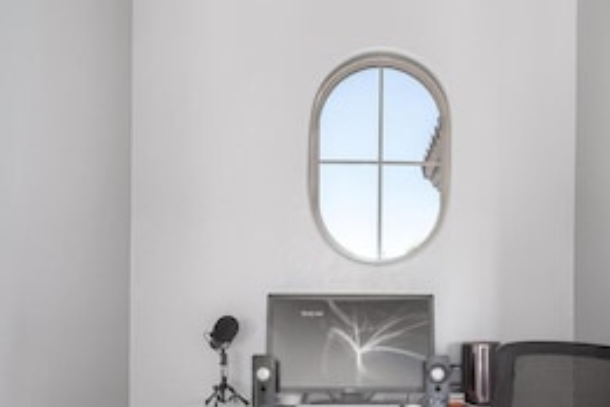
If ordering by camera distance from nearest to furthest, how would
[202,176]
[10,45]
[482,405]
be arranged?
[10,45], [482,405], [202,176]

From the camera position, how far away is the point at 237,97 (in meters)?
3.06

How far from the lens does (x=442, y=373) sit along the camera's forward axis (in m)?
2.48

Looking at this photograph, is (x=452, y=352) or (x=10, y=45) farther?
(x=452, y=352)

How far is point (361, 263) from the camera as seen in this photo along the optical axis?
2.91m

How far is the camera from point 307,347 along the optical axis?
2698mm

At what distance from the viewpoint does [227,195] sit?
2999mm

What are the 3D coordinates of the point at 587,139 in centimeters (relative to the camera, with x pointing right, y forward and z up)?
(112, 274, 25)

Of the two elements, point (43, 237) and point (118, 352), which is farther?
point (118, 352)

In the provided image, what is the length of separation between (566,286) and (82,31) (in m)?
2.04

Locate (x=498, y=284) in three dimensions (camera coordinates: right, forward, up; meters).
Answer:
(0.81, 2.83, -0.34)

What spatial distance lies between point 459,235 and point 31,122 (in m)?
1.62

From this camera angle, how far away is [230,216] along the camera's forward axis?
9.78 ft

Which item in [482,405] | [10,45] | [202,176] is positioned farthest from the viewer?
[202,176]

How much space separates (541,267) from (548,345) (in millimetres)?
867

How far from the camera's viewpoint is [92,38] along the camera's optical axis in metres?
2.67

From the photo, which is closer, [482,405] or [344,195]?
[482,405]

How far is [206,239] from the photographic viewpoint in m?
2.98

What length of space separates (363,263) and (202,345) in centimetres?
75

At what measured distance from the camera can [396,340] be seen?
8.77 ft

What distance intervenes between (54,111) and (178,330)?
3.35ft

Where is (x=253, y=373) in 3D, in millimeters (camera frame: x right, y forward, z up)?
(-186, 2584, -637)

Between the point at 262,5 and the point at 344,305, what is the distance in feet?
4.25
